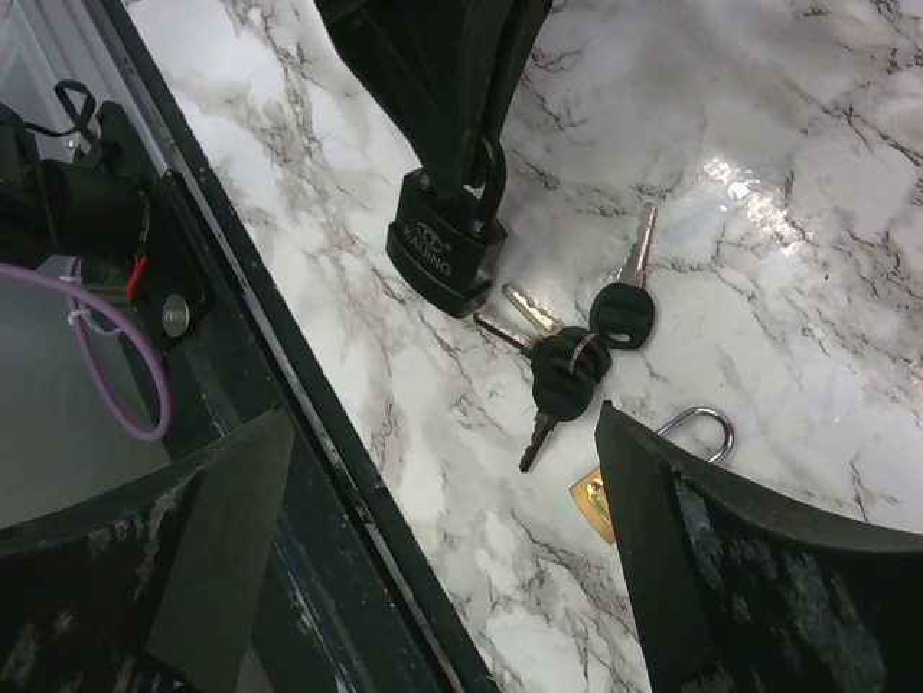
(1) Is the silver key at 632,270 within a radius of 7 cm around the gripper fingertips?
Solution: no
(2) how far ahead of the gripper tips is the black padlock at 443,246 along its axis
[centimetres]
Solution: 11.9 cm
